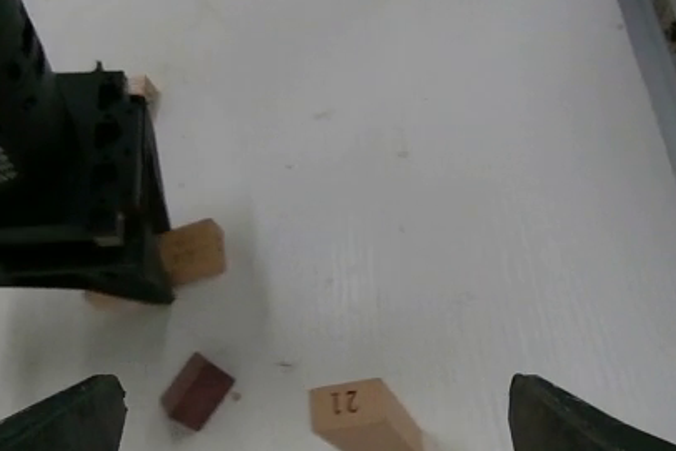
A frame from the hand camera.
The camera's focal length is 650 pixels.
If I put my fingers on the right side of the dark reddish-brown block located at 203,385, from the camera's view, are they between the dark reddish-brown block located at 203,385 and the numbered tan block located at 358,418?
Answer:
yes
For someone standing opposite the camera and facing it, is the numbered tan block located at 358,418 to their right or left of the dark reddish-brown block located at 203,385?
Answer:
left
